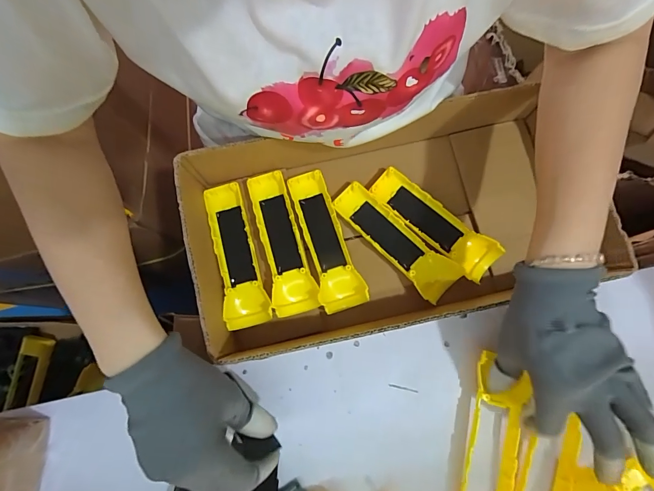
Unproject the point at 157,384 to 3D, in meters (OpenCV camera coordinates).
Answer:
(-0.119, 0.097, 0.249)

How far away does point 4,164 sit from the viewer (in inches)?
10.87

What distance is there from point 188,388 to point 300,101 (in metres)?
0.229

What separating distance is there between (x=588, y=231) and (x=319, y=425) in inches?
11.33

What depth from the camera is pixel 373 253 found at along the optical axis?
0.428 meters

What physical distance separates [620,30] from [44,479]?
61.9cm

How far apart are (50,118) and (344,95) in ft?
0.719

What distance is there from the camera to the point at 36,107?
9.92 inches

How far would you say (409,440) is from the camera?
0.343 metres

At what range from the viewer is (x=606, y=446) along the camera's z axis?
262mm

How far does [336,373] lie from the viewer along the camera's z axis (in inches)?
14.07

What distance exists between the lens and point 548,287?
280mm

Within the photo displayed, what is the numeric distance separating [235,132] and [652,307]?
50.4cm

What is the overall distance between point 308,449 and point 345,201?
0.267m

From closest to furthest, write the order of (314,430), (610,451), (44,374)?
(610,451) < (314,430) < (44,374)

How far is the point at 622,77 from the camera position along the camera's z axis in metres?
0.279

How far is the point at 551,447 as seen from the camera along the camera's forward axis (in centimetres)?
33.9

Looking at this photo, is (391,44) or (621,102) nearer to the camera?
(391,44)

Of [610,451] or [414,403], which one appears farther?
[414,403]

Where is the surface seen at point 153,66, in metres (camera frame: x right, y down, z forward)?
(-0.139, -0.144, 0.286)

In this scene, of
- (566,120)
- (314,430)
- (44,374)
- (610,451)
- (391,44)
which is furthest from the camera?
(44,374)

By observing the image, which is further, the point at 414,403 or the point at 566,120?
the point at 414,403

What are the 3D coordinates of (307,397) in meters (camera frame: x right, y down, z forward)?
(-0.019, 0.150, 0.353)
